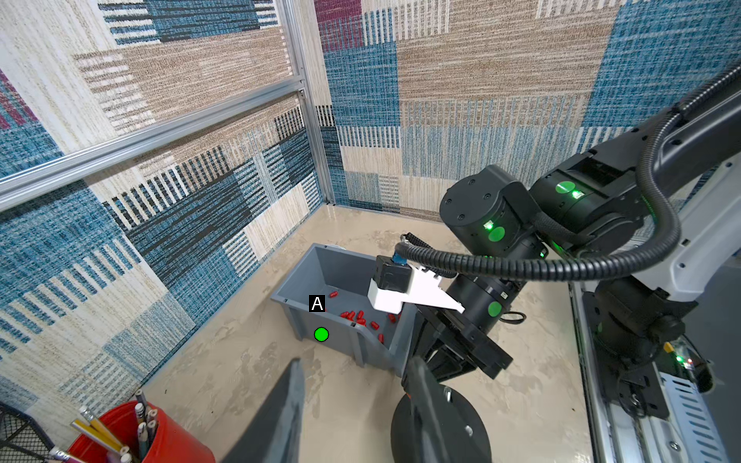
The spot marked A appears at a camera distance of 0.485 m.
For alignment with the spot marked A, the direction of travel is left.
